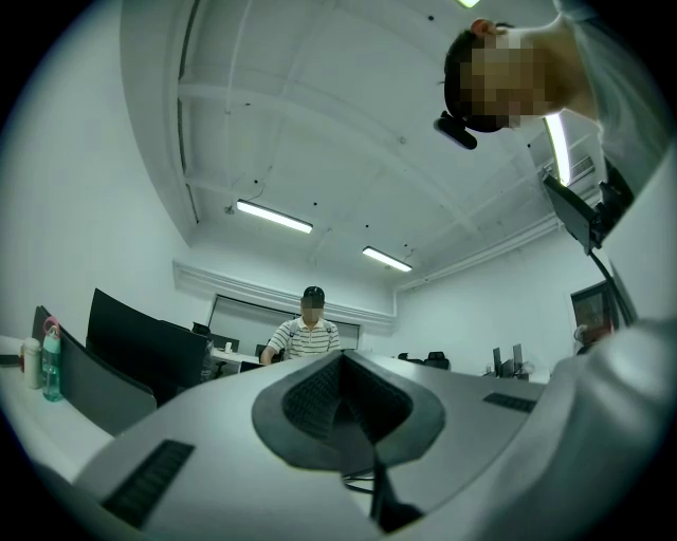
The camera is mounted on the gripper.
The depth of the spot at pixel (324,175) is 7.3 feet.
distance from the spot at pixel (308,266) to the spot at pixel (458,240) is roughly 11.4 feet
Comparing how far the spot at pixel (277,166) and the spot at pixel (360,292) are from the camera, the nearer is the spot at pixel (277,166).
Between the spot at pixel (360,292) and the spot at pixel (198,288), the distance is 12.2 feet.
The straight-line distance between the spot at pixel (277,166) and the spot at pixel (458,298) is 13.9 feet.
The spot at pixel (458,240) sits 9.9 feet from the camera.
